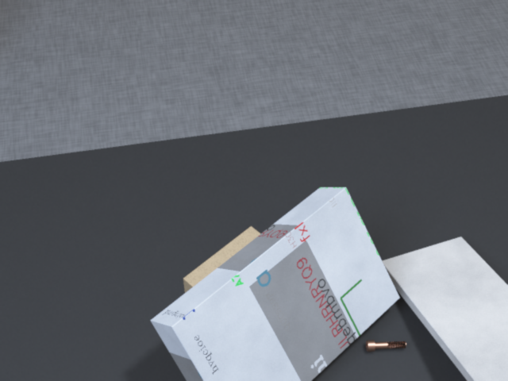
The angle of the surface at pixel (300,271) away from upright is 39°.
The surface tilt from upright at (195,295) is 51°.
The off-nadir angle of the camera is 41°.
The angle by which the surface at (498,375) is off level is 15°.
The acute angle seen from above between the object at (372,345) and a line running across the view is 2°.
